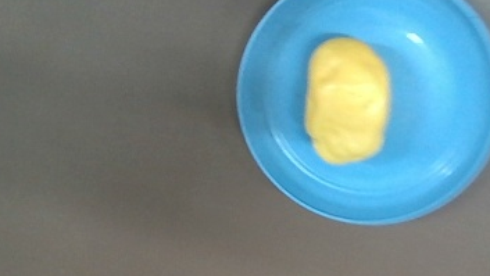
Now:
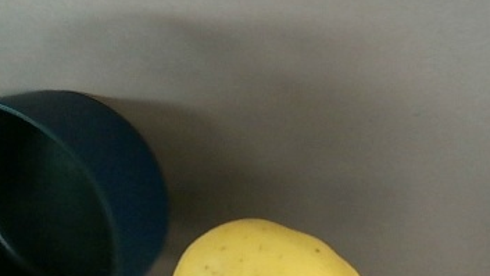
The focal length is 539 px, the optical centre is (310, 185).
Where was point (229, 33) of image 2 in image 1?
out of view
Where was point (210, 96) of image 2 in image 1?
out of view
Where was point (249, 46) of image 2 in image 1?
out of view
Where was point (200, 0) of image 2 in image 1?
out of view
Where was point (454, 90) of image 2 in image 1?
out of view
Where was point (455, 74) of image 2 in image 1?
out of view
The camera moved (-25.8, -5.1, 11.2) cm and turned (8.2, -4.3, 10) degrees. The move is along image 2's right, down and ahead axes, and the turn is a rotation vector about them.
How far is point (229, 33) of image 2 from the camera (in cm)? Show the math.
Same point in image 1: out of view, so can't triangulate
Estimated depth ~ 34.1 cm
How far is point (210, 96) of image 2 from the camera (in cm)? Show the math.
Same point in image 1: out of view, so can't triangulate
Estimated depth ~ 35.5 cm
